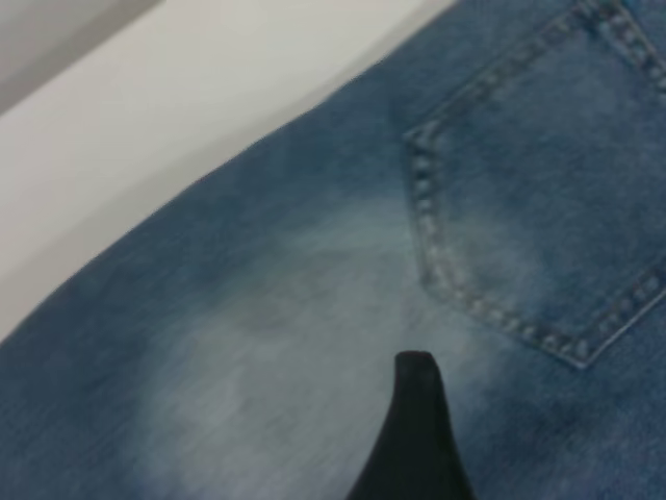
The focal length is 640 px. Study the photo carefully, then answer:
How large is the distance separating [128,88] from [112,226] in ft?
0.199

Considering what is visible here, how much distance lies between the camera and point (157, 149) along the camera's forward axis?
27.0cm

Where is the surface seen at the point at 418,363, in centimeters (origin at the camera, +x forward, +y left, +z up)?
(12.0, -1.5, -2.0)

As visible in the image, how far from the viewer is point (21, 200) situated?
26.1 centimetres

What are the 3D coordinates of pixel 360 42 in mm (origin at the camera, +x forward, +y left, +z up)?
(287, -9, 97)

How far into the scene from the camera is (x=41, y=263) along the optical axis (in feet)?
0.845

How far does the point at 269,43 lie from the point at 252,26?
0.035 ft

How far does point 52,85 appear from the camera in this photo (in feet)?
0.889

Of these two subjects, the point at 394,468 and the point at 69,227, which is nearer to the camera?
the point at 394,468

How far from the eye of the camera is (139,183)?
0.267 m

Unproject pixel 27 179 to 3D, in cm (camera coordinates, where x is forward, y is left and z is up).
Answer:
(26.3, 12.8, 3.2)

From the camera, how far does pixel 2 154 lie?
26.4 cm

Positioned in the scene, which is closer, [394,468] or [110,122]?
[394,468]

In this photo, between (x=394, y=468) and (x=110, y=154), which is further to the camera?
(x=110, y=154)

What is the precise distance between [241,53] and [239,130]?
0.035 meters

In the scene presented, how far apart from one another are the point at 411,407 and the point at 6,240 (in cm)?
21.5

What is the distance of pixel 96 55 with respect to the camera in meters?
0.275

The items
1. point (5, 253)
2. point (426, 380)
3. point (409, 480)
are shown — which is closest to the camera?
point (409, 480)

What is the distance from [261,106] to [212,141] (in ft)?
0.086

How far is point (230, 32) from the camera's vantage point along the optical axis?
282 millimetres

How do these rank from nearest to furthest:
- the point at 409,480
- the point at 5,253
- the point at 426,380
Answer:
the point at 409,480, the point at 426,380, the point at 5,253

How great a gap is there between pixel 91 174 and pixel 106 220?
0.021 meters

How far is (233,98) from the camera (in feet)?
0.909
